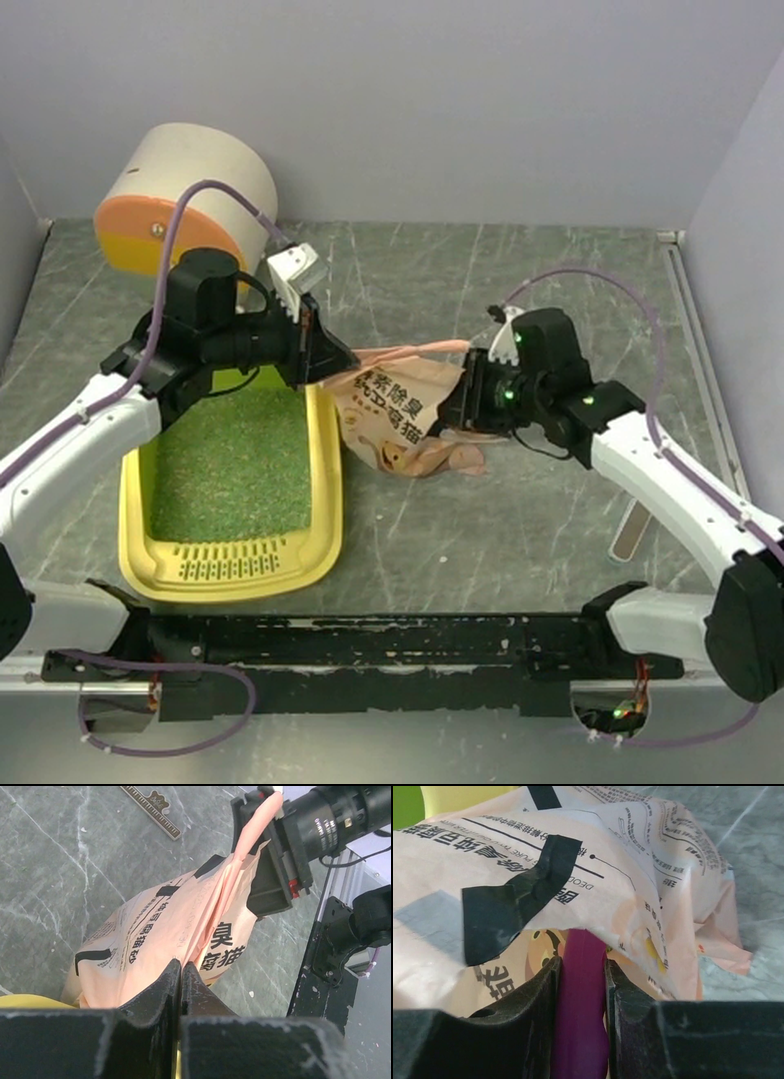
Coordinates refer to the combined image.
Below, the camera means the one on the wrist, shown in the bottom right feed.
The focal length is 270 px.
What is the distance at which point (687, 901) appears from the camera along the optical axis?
153mm

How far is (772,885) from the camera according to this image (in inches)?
8.17

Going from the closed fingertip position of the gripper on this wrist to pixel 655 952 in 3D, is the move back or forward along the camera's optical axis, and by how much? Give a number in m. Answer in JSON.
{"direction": "back", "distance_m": 0.035}

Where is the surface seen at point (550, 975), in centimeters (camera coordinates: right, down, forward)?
(-1.7, 1.9, 11.5)

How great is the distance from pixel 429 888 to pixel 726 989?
242mm

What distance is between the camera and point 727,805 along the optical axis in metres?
0.217

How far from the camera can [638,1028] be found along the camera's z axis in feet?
0.143

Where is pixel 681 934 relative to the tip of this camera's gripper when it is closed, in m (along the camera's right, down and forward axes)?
(0.055, -0.017, 0.001)

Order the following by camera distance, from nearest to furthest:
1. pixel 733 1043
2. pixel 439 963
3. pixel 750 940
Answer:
1. pixel 733 1043
2. pixel 439 963
3. pixel 750 940

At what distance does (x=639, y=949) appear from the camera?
10.5 centimetres

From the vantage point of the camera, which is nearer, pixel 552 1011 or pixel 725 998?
pixel 552 1011

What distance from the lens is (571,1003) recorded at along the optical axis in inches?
4.29

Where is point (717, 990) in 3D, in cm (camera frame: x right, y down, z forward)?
(12.0, 5.4, 24.4)

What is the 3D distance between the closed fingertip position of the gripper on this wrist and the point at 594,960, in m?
0.025

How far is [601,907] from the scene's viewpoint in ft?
0.351

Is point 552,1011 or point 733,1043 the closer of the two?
point 733,1043

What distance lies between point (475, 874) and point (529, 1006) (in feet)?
0.196

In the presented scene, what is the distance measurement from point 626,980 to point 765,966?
0.568 ft

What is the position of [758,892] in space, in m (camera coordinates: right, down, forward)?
(0.141, -0.033, 0.214)

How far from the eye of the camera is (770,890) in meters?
0.209

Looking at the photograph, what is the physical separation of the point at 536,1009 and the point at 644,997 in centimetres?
3.7

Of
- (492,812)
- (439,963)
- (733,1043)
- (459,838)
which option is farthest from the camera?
(492,812)

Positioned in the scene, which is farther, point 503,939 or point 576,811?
point 576,811

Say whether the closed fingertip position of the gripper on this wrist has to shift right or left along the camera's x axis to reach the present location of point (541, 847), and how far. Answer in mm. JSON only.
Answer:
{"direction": "left", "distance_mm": 21}

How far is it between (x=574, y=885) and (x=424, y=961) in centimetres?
6.1

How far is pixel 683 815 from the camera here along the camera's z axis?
7.82 inches

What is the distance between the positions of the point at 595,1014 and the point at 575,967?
2.5 cm
